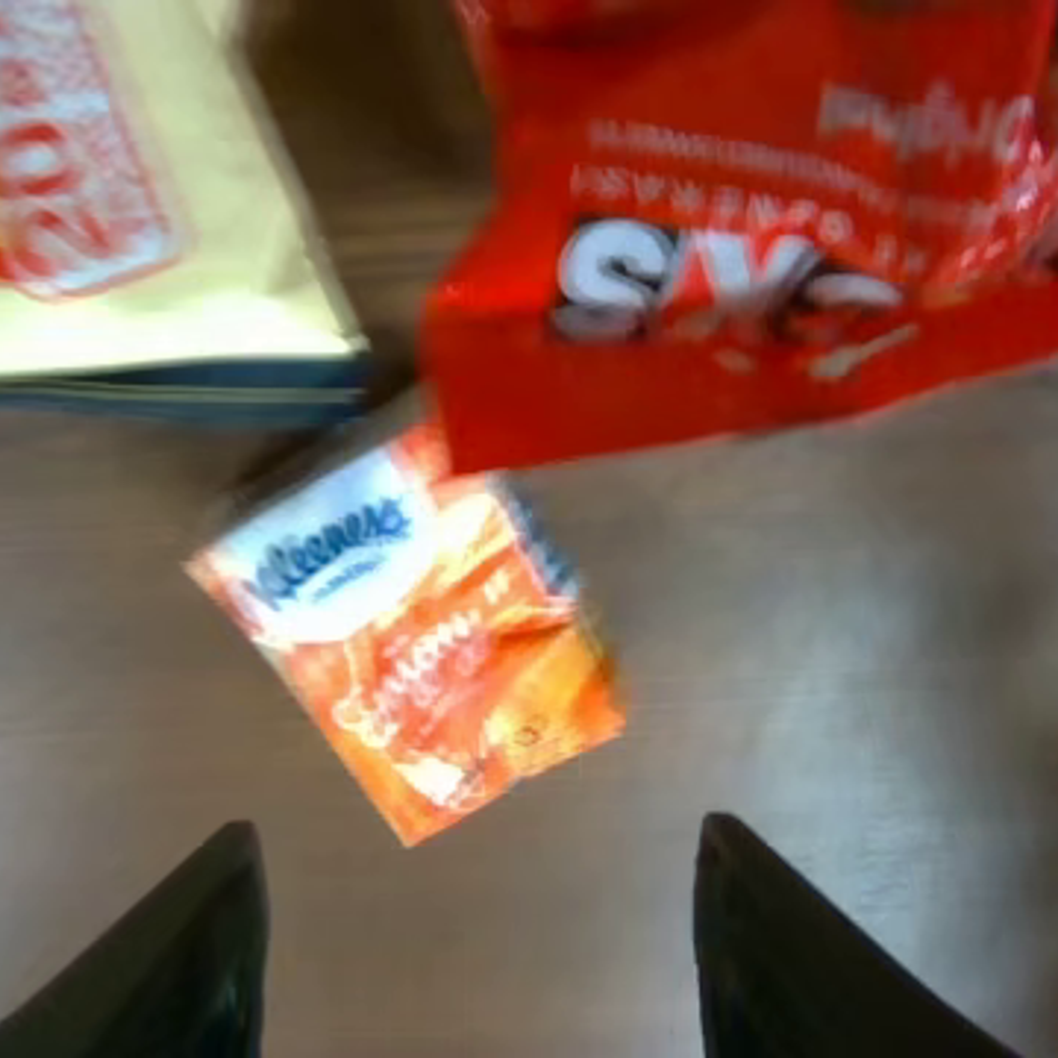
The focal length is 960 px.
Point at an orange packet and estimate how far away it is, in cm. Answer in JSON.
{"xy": [389, 577], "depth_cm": 16.4}
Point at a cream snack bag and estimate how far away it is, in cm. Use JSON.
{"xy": [57, 239], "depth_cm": 12.8}
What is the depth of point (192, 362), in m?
0.145
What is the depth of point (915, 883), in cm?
24.1
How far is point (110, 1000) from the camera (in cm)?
6.1
